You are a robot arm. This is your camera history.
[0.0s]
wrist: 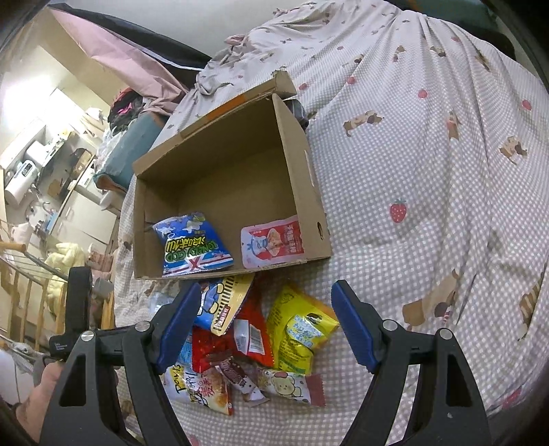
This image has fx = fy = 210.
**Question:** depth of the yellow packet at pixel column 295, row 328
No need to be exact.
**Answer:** The image puts the yellow packet at pixel column 295, row 328 at a depth of 17 centimeters.

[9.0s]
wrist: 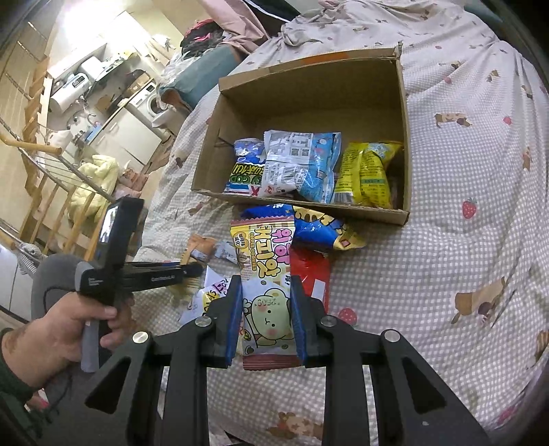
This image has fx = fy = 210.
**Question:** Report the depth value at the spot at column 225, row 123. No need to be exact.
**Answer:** The z-distance from the camera to the spot at column 225, row 123 is 32 centimeters.

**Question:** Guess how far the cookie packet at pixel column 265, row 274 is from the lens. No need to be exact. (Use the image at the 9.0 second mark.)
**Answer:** The distance between the lens and the cookie packet at pixel column 265, row 274 is 11 centimeters.

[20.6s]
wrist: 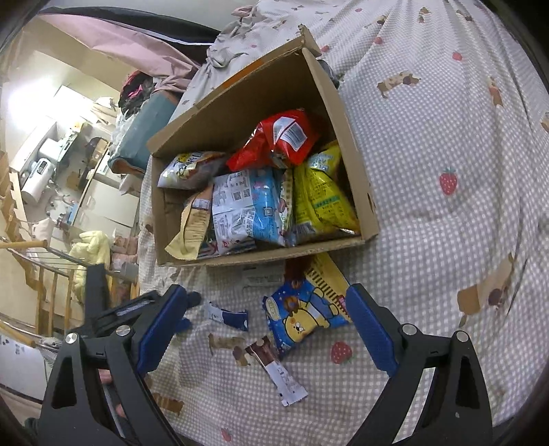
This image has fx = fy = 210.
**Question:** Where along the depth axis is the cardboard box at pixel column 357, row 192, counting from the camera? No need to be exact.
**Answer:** Measured from the camera, the cardboard box at pixel column 357, row 192 is 13 centimeters away.

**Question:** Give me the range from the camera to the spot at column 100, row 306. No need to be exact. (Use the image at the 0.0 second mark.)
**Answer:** The spot at column 100, row 306 has a depth from the camera of 134 centimeters.

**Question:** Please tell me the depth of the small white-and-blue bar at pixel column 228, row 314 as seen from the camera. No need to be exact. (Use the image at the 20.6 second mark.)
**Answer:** The estimated depth of the small white-and-blue bar at pixel column 228, row 314 from the camera is 26 centimeters.

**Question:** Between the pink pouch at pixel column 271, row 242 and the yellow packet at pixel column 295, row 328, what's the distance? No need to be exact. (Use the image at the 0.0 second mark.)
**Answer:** The estimated distance from the yellow packet at pixel column 295, row 328 to the pink pouch at pixel column 271, row 242 is 13 centimeters.

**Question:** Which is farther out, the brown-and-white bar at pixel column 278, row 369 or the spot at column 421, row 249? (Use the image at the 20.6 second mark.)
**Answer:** In terms of distance to the camera, between the brown-and-white bar at pixel column 278, row 369 and the spot at column 421, row 249 the larger belongs to the brown-and-white bar at pixel column 278, row 369.

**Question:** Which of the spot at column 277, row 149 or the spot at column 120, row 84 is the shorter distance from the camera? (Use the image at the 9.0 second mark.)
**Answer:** Between the spot at column 277, row 149 and the spot at column 120, row 84, the one more in the foreground is the spot at column 277, row 149.

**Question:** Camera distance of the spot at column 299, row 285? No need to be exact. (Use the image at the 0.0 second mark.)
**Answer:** Seen from the camera, the spot at column 299, row 285 lies at a depth of 23 centimeters.

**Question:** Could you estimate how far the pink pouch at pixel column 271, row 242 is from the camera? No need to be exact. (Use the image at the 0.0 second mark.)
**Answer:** The distance from the camera to the pink pouch at pixel column 271, row 242 is 28 centimeters.

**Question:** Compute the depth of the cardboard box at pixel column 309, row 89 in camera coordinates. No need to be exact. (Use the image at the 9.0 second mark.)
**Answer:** The camera is separated from the cardboard box at pixel column 309, row 89 by 26 centimeters.

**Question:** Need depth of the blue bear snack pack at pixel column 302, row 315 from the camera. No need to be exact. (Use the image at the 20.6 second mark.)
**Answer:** The camera depth at the blue bear snack pack at pixel column 302, row 315 is 18 centimeters.

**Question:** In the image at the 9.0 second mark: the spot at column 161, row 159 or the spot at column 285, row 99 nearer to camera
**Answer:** Depth-wise, of the spot at column 161, row 159 and the spot at column 285, row 99, the nearer is the spot at column 285, row 99.

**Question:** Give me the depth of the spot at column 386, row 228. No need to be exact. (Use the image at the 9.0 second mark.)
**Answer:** The distance from the camera to the spot at column 386, row 228 is 22 centimeters.

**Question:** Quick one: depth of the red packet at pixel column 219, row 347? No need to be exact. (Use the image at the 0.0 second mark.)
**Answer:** Relative to the camera, the red packet at pixel column 219, row 347 sits at a depth of 19 centimeters.

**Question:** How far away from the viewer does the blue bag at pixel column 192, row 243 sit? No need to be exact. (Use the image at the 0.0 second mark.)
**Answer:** The blue bag at pixel column 192, row 243 appears at a camera distance of 29 centimeters.

